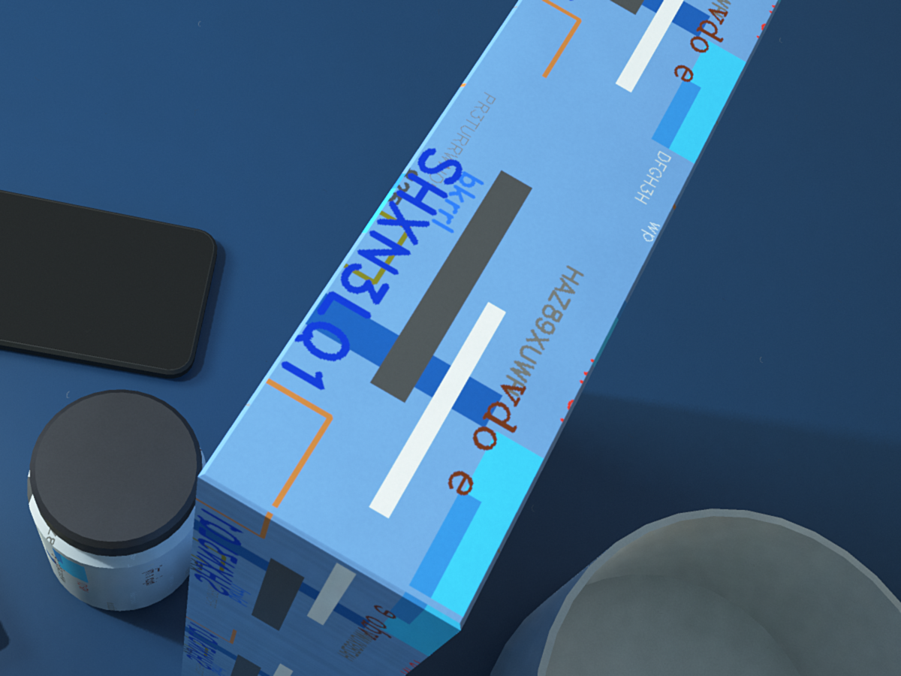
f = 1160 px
Prompt: I want to know how far the jar near (116, 497) is from point (342, 37).
(1) 53.3 cm
(2) 32.2 cm
Response: (2) 32.2 cm

Prompt: depth from camera for point (683, 666)
(1) 52.3 cm
(2) 34.3 cm
(3) 79.9 cm
(4) 22.5 cm
Response: (1) 52.3 cm

Prompt: Give me the depth of point (669, 589).
(1) 22.4 cm
(2) 53.7 cm
(3) 34.7 cm
Response: (2) 53.7 cm

